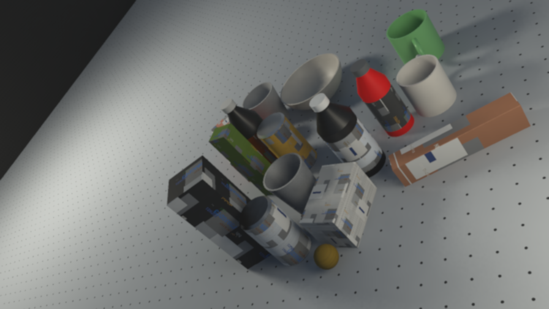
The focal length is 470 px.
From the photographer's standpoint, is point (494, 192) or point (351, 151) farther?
point (351, 151)

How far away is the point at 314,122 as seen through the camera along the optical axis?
3.430ft

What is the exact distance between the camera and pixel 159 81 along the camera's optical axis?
6.516 ft

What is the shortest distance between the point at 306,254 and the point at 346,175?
0.15 m

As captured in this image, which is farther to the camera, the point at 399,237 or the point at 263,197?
the point at 263,197

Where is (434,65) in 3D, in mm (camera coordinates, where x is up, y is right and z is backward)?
(155, 278, -821)

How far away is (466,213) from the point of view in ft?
2.15

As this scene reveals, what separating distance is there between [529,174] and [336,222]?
0.27 meters

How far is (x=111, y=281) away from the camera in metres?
1.15

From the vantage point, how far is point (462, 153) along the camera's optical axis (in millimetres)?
715

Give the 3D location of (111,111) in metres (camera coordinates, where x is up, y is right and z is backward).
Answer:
(0.194, -0.743, -2.148)

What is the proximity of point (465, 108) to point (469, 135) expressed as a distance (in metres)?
0.11

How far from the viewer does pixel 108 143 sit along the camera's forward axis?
1.87 metres

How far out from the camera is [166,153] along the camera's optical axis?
144.4cm

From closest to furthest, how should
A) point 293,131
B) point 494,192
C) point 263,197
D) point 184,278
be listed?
1. point 494,192
2. point 263,197
3. point 293,131
4. point 184,278

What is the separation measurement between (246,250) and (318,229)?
164 millimetres

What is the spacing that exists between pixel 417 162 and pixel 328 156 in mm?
239

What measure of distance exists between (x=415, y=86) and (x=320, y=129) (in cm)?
17.4

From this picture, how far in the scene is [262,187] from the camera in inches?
37.71

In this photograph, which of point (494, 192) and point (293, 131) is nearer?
point (494, 192)

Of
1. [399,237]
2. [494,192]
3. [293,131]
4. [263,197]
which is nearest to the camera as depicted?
[494,192]

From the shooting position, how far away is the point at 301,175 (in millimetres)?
782

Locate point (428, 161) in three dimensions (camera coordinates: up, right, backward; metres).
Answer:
(-0.011, 0.236, -0.724)
